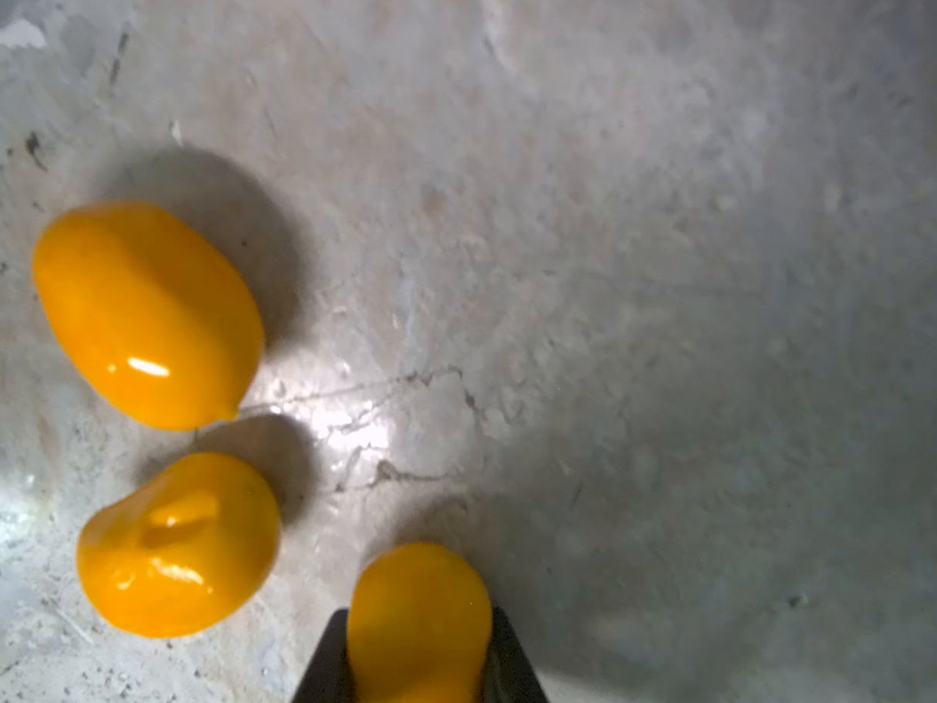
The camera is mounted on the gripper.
The little yellow fruit @ 422,602 and the small yellow-orange oval fruit @ 177,550 sit about 4.0 cm from each other.
The true width of the small yellow-orange oval fruit @ 177,550 is 2.5 cm.
The actual length of the small yellow-orange oval fruit @ 177,550 is close to 3.6 cm.
